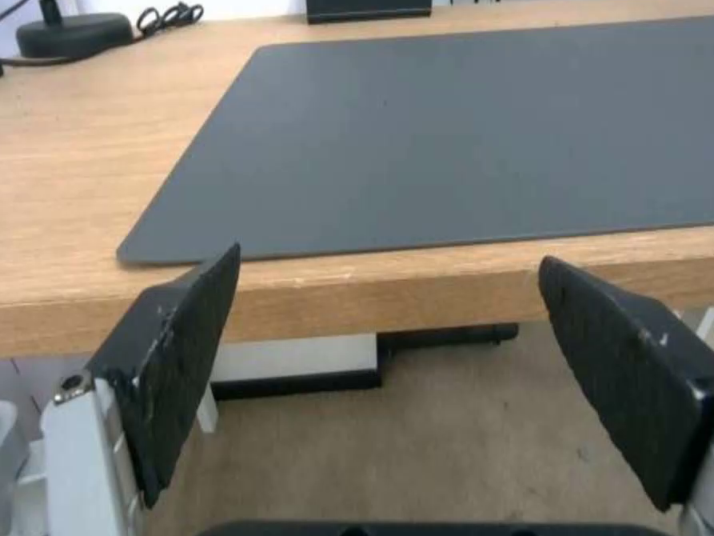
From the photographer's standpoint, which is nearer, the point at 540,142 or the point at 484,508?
the point at 540,142

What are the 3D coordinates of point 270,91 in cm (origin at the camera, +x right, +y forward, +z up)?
(-8.0, 36.3, 12.3)

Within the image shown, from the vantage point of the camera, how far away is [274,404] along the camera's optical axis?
3.698ft

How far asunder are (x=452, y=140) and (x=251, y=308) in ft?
0.550

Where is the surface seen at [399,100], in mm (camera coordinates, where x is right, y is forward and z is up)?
(36, 333, 107)

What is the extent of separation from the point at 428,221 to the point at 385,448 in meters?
0.898

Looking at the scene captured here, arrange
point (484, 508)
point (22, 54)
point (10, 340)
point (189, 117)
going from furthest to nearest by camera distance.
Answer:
point (484, 508) > point (22, 54) > point (189, 117) > point (10, 340)

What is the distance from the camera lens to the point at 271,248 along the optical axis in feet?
0.618

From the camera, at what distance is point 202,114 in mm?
336

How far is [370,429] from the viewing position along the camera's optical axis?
1.056 meters

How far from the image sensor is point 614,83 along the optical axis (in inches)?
13.75

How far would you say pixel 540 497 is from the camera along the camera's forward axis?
91.7 cm

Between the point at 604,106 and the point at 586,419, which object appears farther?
the point at 586,419

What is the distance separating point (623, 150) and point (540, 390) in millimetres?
991

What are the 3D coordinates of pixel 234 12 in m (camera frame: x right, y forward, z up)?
(-0.236, 0.751, 0.370)

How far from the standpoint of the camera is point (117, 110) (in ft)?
1.152

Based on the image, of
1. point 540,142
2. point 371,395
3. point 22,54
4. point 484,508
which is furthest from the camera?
point 371,395

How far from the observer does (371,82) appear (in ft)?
1.227

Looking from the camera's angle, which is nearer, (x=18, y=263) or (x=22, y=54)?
(x=18, y=263)

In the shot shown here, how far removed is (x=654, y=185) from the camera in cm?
22.0

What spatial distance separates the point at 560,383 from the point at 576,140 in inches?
40.25

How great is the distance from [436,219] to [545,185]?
0.238 feet

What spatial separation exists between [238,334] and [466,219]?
12.1 cm
